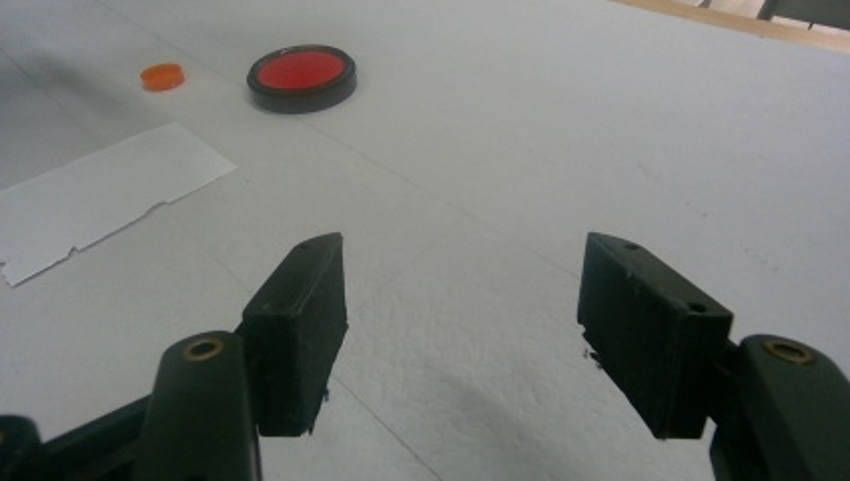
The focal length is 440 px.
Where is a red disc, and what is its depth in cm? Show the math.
Position in the image: (299, 71)
Edge pixels: (257, 74), (343, 66)
Apparent span = sqrt((343 - 257)**2 + (74 - 66)**2) = 86 px
True span ~ 5.5 cm
Distance from the camera = focal length * true span / apparent span = 440 * 5.5 / 86 = 28.1 cm
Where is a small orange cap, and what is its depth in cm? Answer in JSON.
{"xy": [163, 77], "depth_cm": 28.9}
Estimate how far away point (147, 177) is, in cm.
22.5
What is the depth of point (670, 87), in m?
0.275
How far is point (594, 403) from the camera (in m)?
0.139
